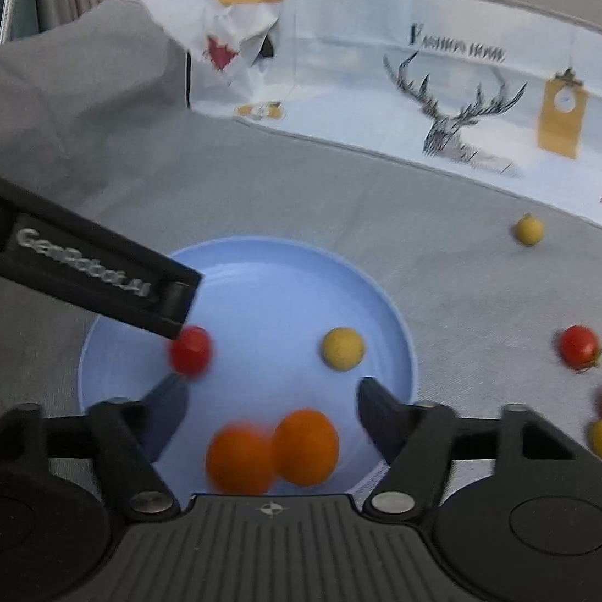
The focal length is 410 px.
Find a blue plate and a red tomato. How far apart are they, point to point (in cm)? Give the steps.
Blue plate: at (392, 314), depth ~ 24.6 cm
Red tomato: at (191, 349), depth ~ 23.3 cm
Difference across the image ~ 12.2 cm
Depth difference = 24.6 - 23.3 = 1.3 cm
Distance = sqrt(difference across the image**2 + depth difference**2) = sqrt(12.2**2 + 1.3**2) = 12.3 cm
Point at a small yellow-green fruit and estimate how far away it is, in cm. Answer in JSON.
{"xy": [343, 349], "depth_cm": 23.5}
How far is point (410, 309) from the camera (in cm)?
28.0
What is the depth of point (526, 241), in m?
0.314
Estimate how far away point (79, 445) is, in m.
0.080
